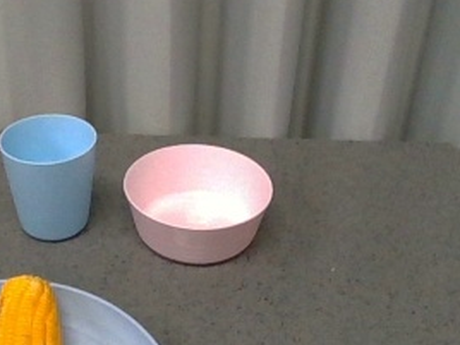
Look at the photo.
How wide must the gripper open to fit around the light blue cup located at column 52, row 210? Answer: 7 cm
